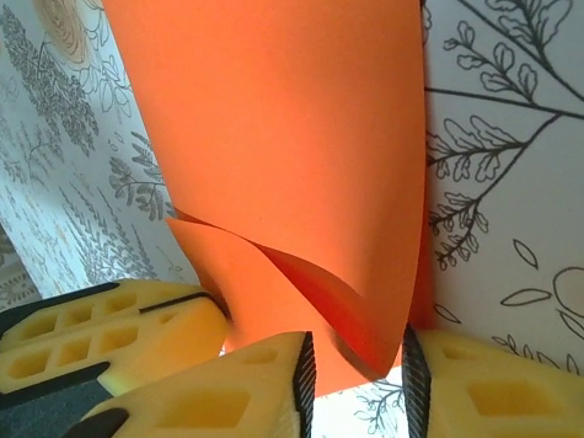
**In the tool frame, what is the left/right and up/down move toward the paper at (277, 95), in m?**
left 0.016 m, then up 0.046 m

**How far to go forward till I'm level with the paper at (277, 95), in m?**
0.019 m

